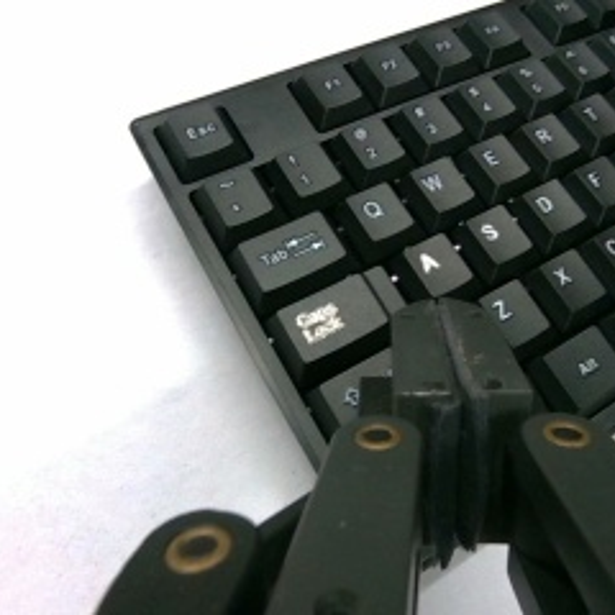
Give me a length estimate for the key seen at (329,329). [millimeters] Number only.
25

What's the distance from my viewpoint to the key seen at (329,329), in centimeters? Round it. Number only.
12

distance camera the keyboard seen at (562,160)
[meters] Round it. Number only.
0.15

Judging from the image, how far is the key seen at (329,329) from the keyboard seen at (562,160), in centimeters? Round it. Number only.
8

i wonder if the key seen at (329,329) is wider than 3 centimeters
No.

